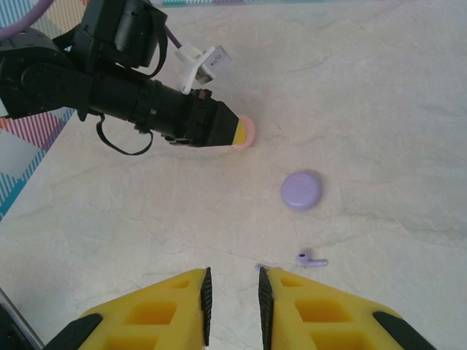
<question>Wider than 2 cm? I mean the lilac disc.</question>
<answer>yep</answer>
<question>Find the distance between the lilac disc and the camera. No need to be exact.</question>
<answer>35 cm</answer>
